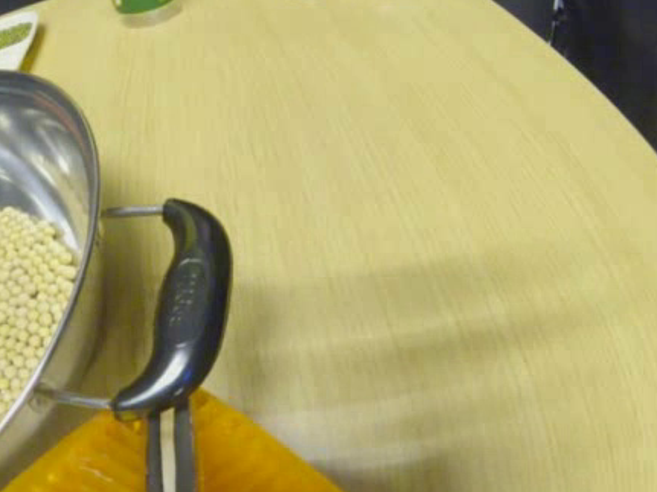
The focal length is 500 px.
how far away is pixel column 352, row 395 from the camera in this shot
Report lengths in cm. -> 17.8 cm
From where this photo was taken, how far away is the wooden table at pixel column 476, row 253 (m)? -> 0.213 m
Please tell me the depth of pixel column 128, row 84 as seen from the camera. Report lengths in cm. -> 31.4 cm
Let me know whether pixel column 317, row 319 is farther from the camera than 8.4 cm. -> Yes
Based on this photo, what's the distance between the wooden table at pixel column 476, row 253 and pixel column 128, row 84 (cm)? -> 26.7 cm
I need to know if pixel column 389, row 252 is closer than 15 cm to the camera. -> No
